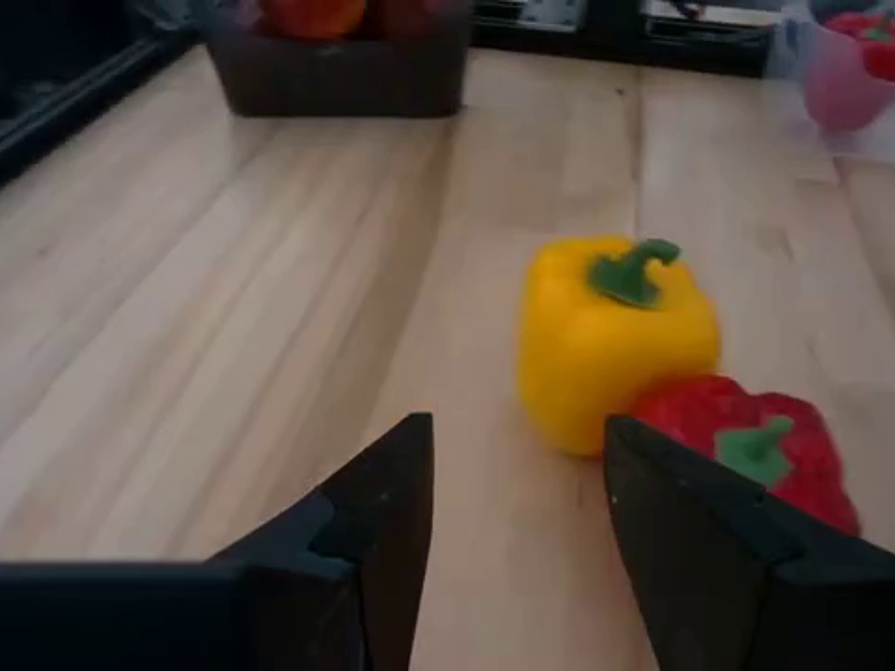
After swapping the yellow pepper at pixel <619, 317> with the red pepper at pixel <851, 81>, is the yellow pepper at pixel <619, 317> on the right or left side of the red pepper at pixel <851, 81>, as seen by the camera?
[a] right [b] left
a
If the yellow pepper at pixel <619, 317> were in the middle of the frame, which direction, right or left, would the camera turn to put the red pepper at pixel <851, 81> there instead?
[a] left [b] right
b
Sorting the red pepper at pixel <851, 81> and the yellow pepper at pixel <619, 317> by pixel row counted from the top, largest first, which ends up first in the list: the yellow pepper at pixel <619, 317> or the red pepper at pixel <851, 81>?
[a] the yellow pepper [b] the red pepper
a
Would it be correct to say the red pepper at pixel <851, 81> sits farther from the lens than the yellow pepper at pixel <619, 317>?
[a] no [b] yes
b
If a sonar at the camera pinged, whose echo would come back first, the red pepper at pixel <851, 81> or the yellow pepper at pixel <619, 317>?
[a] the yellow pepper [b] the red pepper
a
